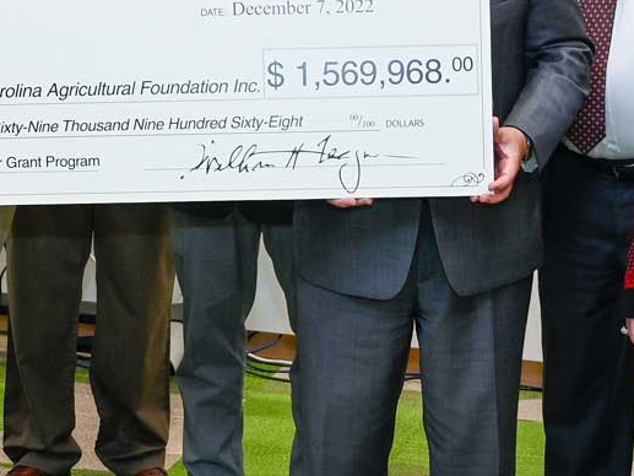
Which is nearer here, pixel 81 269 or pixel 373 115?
pixel 373 115

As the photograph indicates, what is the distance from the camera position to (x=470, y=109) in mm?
2771

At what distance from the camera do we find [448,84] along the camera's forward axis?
2772 mm

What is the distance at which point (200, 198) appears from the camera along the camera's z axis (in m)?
2.81

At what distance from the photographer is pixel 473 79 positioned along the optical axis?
9.09 ft

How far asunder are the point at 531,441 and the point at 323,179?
6.42 ft

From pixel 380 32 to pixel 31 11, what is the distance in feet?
2.03

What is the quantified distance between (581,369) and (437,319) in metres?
0.59

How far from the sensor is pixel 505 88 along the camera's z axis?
2889mm

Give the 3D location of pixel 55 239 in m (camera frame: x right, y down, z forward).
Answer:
(-0.62, 0.01, 3.73)

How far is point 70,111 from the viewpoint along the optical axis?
9.15 ft

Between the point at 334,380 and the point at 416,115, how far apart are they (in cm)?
53

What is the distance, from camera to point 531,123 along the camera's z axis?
282 cm

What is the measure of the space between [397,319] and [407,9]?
0.57 metres

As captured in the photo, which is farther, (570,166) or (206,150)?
(570,166)

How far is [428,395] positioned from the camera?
2987 mm

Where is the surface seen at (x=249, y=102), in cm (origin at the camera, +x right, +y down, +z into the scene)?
(-12, -24, 279)

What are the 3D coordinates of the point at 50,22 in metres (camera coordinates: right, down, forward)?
(-0.47, -0.38, 2.78)

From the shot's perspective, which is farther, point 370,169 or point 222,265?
point 222,265

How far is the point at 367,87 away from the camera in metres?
2.78

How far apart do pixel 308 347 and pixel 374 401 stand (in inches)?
6.1
